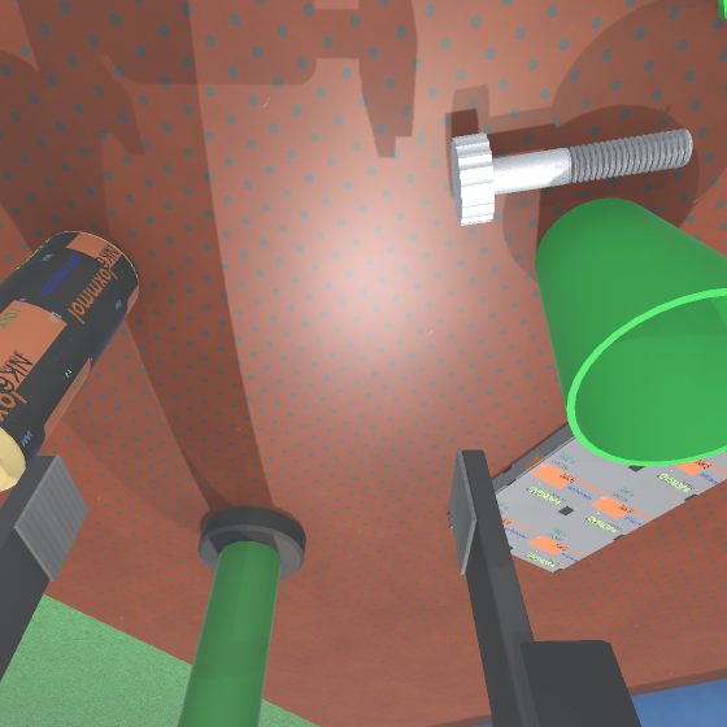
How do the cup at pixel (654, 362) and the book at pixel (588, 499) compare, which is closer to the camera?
The cup.
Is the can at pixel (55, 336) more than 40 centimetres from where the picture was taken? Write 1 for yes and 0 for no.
0
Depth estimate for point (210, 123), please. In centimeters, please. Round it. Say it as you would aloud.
Twenty-four centimetres.
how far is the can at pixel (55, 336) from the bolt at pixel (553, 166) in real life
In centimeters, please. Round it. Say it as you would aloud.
Twenty-three centimetres.
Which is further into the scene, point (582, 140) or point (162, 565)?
Point (162, 565).
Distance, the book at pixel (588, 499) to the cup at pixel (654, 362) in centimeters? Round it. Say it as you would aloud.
Eighteen centimetres.
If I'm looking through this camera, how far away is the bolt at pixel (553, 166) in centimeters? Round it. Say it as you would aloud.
Twenty-three centimetres.
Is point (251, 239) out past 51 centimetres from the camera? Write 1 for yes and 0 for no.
0
